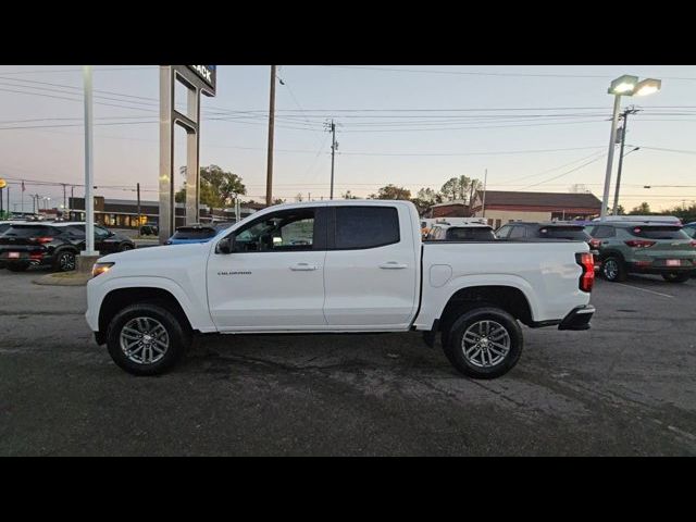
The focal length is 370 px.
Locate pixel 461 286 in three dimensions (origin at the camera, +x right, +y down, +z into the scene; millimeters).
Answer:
(1234, 278, 4035)

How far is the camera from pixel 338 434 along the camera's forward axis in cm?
301

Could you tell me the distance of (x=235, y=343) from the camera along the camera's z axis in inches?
205

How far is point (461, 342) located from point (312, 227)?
2.08 metres

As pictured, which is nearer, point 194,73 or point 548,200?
point 194,73

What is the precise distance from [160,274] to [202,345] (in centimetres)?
152

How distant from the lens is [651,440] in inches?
116

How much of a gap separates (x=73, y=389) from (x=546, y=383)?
4945 mm

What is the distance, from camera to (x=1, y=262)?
36.9ft

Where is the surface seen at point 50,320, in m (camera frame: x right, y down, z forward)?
(-5.13, 1.02, 6.41)

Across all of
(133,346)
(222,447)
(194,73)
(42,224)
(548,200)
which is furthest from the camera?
(548,200)

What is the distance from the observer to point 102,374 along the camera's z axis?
4.14 meters

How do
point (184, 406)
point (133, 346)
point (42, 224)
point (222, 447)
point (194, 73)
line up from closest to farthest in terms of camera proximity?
point (222, 447) < point (184, 406) < point (133, 346) < point (42, 224) < point (194, 73)

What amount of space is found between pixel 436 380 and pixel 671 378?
2.71 metres

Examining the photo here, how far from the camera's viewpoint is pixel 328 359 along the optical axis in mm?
4645

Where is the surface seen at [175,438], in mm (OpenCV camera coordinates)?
(-1353, 1396, 2916)

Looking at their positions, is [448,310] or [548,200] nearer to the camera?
[448,310]

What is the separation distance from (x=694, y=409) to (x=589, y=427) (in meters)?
1.27

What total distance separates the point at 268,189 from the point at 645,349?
16904 mm

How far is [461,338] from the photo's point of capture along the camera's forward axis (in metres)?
4.06

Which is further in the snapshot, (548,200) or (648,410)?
(548,200)

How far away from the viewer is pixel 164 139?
663 inches

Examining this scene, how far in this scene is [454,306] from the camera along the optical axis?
425 cm
